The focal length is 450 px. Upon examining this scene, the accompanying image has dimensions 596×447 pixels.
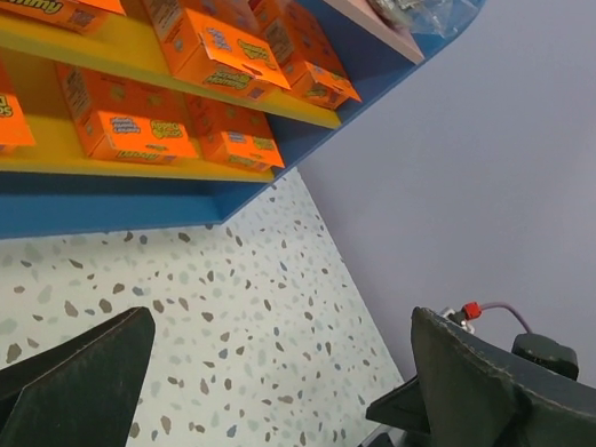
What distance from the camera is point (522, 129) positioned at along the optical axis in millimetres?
788

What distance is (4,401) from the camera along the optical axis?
0.242 feet

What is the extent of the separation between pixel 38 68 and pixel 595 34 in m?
0.801

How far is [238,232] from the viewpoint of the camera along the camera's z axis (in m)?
0.769

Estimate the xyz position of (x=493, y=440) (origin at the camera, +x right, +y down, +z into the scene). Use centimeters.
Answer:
(3.8, 4.2, 8.3)

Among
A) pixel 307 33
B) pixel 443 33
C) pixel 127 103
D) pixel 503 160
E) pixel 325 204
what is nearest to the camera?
pixel 127 103

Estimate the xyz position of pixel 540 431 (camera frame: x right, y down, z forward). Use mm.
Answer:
(38, 33, 67)

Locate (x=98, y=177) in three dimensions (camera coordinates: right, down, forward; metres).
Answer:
(-0.264, -0.060, 0.595)

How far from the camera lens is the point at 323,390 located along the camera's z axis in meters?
0.720

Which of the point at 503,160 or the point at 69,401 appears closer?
the point at 69,401

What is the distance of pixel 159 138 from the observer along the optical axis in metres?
0.461

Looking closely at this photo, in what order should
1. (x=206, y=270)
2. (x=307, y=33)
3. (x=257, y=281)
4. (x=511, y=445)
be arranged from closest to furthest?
(x=511, y=445)
(x=307, y=33)
(x=206, y=270)
(x=257, y=281)

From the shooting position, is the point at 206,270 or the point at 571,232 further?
the point at 571,232

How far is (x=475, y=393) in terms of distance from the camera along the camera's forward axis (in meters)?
0.092

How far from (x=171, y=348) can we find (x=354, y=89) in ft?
1.332

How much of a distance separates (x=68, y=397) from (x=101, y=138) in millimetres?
370

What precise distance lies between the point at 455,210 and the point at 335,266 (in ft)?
0.879

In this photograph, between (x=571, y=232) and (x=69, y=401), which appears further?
(x=571, y=232)

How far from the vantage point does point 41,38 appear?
0.287m

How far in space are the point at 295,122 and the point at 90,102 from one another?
29.1cm

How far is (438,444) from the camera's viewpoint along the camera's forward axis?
0.380 feet

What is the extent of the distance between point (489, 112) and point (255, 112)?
0.454 metres

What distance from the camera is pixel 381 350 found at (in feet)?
2.979
